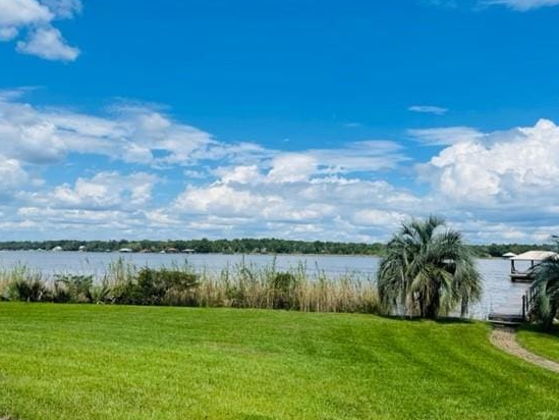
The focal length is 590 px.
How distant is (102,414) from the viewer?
4868 mm

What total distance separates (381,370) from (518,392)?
1.74 m

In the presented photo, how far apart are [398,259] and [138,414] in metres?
10.6

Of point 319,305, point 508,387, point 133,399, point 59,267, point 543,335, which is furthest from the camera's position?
point 59,267

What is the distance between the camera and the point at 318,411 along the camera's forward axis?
5.58 m

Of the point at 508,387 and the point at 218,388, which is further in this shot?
the point at 508,387

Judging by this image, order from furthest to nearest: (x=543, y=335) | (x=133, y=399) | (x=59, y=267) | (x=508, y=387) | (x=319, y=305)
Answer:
(x=59, y=267) → (x=319, y=305) → (x=543, y=335) → (x=508, y=387) → (x=133, y=399)

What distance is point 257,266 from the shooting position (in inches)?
735

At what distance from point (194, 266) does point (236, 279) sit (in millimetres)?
3111

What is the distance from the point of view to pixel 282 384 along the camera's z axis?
6.56 metres

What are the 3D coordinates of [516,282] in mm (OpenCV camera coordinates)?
(15691, 4824, 38962)

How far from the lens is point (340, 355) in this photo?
9004 millimetres

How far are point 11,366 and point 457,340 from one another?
798 cm

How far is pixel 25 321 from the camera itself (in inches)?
470

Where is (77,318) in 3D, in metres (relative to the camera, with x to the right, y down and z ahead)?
(-4.35, 2.34, 12.88)

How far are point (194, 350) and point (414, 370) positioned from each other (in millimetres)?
3146

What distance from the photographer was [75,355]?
754 centimetres

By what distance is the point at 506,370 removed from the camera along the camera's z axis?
8.41m

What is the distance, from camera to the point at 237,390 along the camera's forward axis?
6090 millimetres

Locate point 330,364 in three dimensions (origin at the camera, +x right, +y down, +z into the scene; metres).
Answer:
(0.70, 2.13, 8.15)

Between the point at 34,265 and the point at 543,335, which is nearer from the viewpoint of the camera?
the point at 543,335

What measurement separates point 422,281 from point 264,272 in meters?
5.37

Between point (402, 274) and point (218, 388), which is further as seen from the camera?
point (402, 274)
